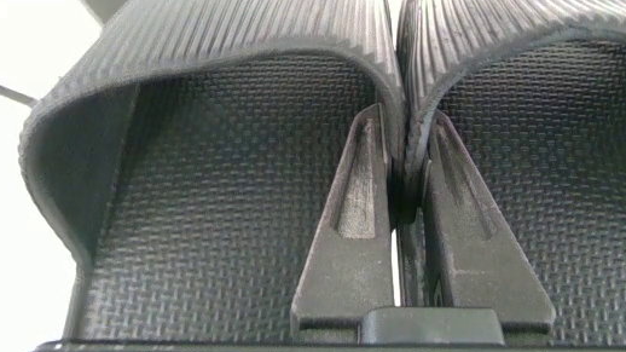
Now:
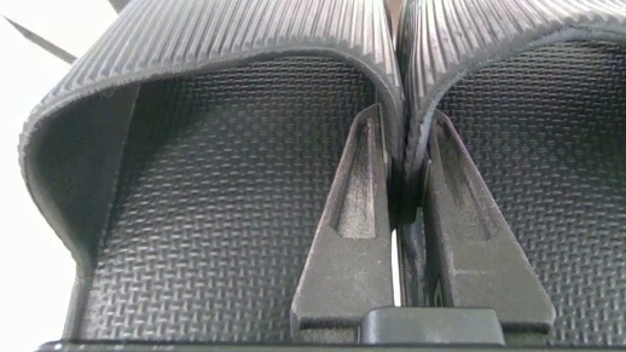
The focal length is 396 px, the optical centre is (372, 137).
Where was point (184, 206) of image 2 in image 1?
moved
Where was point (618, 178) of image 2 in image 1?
moved
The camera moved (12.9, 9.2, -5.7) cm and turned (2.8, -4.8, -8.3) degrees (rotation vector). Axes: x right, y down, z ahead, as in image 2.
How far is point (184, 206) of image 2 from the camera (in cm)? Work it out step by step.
Same point in image 1: it moved, so can't triangulate
Depth by eye ≈ 11.8 cm
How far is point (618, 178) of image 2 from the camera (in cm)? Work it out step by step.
Same point in image 1: it moved, so can't triangulate
Depth by eye ≈ 12.1 cm
